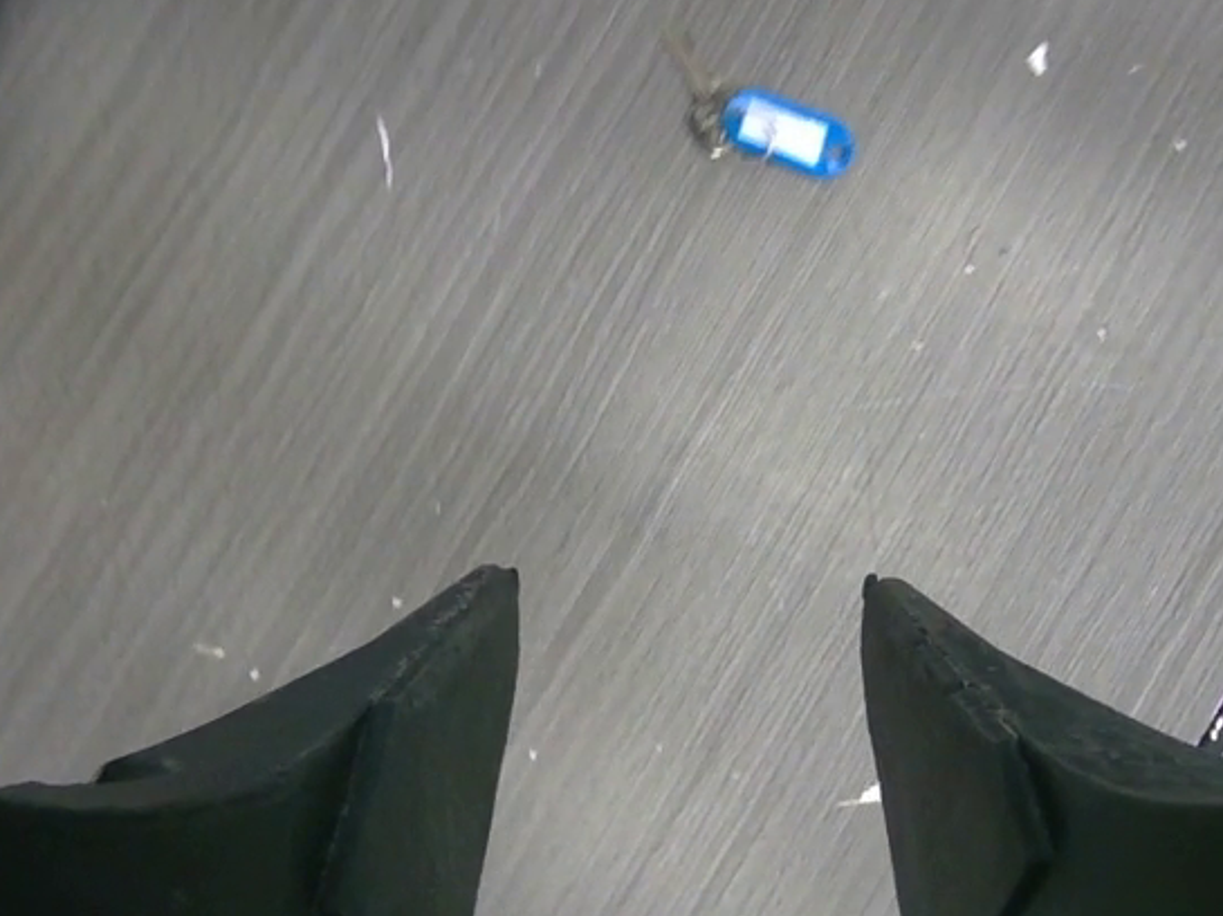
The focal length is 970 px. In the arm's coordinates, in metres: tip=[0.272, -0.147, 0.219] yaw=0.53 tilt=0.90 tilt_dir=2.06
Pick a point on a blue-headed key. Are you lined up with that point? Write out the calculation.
Blue-headed key: pixel (746, 120)
Where the gripper would land if lowered straight down: (665, 536)
Error right in the picture ≈ 0.028 m
Error up in the picture ≈ 0.149 m
Picture right, in the arm's axes = (cos(yaw), sin(yaw)) = (cos(0.53), sin(0.53)) = (0.863, 0.506)
Picture up, in the arm's axes = (-sin(yaw), cos(yaw)) = (-0.506, 0.863)
Move = error right * picture right + error up * picture up = 0.028 * (0.863, 0.506) + 0.149 * (-0.506, 0.863) = (-0.051, 0.143) m
Target = tip + move = (0.272, -0.147) + (-0.051, 0.143) = (0.221, -0.004) m
Length of the move = sqrt((-0.051)^2 + 0.143^2) = 0.152 m
Lined up (within 0.02 m)? 0.152 >= 0.02, so no
